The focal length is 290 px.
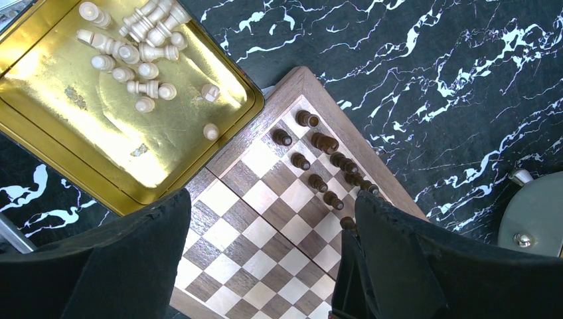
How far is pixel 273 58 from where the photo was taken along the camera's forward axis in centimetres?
30.2

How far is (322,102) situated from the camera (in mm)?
302

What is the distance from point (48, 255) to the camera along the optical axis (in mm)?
63

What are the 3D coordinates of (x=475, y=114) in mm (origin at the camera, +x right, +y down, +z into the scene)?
(273, -65, 390)

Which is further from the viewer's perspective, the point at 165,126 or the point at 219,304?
the point at 219,304

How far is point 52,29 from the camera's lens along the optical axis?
24.3cm

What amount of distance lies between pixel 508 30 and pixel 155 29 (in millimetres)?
428

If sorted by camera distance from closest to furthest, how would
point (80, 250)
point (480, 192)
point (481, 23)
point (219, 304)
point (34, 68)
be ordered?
point (80, 250) < point (34, 68) < point (219, 304) < point (481, 23) < point (480, 192)

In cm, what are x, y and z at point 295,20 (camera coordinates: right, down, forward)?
(1.9, -14.8, 29.7)

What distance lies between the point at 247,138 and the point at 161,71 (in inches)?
4.08

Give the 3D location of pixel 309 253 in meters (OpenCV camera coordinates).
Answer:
(0.040, 0.110, 0.347)

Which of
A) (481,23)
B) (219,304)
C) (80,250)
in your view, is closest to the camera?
(80,250)

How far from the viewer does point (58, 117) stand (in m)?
0.262

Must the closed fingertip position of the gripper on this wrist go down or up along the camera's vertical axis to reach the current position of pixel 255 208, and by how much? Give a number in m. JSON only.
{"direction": "down", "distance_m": 0.032}

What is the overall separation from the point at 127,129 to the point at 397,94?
1.008ft

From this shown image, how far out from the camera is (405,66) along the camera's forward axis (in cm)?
34.3

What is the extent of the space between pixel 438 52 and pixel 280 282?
1.122 feet

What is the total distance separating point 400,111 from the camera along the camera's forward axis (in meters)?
0.358

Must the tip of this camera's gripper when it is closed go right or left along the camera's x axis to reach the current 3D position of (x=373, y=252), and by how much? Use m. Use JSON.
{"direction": "right", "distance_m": 0.043}

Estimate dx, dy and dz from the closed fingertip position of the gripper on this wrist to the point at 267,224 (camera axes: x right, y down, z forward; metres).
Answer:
(-0.008, 0.052, 0.172)

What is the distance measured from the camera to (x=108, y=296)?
7.7 centimetres

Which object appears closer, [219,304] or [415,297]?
[415,297]

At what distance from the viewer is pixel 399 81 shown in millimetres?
347

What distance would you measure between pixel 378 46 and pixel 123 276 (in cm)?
33.8

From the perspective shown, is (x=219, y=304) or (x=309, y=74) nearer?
(x=309, y=74)

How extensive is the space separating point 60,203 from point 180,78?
0.175 metres

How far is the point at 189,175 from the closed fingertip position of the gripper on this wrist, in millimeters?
161
